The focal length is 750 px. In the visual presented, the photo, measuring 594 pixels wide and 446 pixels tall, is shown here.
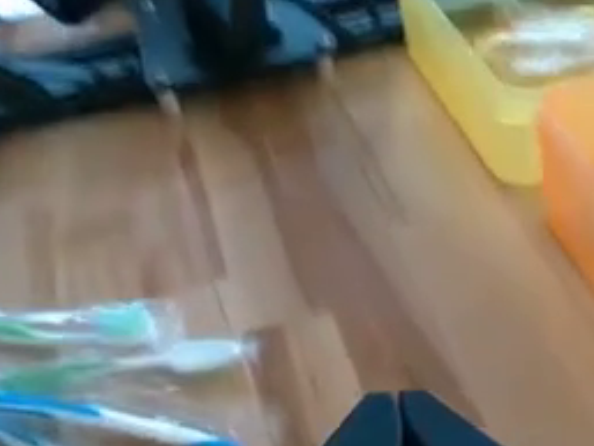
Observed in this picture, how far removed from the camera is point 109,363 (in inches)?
13.51

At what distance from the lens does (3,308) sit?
386mm

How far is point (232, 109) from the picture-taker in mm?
495

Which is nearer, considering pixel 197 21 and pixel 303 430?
pixel 303 430

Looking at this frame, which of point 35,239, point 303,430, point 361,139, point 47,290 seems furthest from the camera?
point 361,139

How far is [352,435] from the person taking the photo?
85 millimetres

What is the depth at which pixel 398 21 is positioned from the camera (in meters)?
0.525

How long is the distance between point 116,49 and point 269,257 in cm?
22.1

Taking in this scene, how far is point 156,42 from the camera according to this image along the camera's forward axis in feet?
1.705

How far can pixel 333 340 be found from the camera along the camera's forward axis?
344 mm

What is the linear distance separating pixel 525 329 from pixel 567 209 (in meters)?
0.062

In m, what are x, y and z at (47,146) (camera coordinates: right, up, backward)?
(-0.158, 0.047, -0.491)

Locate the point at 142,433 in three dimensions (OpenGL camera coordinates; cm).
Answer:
(-6.5, -8.9, -31.4)

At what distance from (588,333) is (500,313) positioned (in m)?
0.040

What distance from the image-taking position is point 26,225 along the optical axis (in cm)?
43.4

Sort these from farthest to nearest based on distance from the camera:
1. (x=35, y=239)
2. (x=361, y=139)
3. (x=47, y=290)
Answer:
(x=361, y=139) > (x=35, y=239) > (x=47, y=290)

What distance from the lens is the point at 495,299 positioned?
350 mm

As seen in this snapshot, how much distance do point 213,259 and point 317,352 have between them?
0.085 meters

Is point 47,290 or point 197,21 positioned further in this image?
point 197,21

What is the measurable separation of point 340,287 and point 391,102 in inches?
6.30

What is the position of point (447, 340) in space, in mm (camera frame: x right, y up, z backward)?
(69, -54, -336)

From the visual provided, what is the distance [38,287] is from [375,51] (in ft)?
0.907
